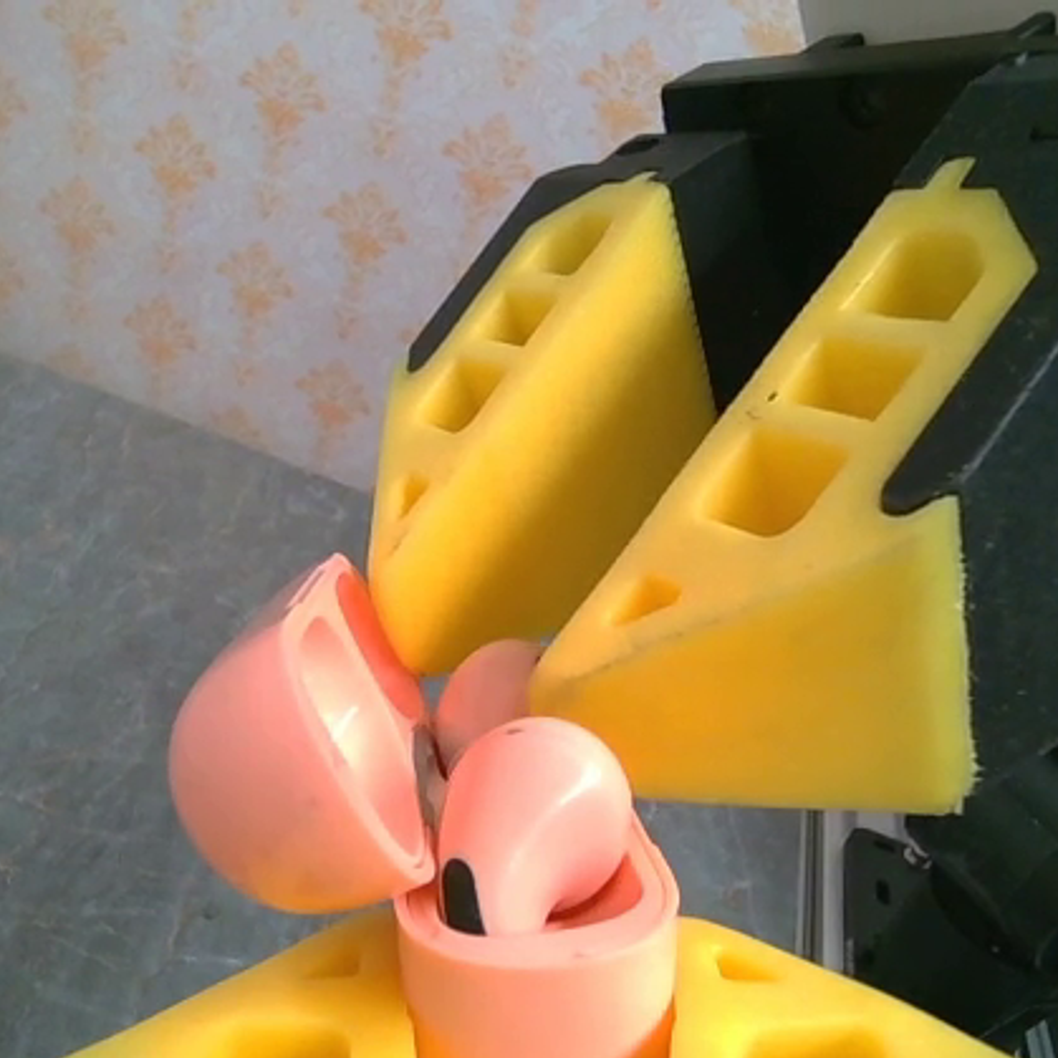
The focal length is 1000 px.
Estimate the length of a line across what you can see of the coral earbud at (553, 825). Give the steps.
Real size ≈ 1.5 cm
Opposite edges: (443, 825), (630, 825)
Apparent size = 630 - 443 = 187 px
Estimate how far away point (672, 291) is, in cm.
12.2
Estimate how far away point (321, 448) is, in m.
0.737
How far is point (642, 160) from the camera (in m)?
0.128
